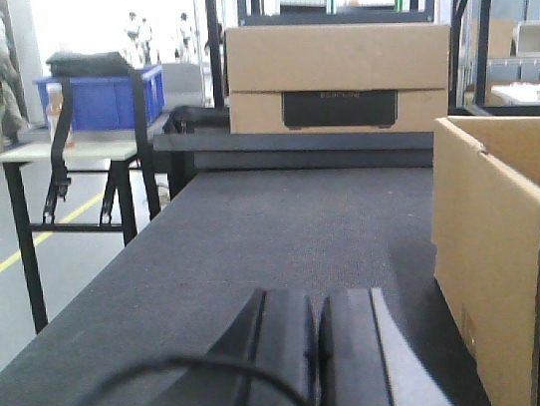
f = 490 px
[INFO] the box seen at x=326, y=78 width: 0.21 metres
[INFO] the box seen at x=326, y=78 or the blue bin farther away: the blue bin
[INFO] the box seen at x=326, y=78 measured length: 0.44 metres
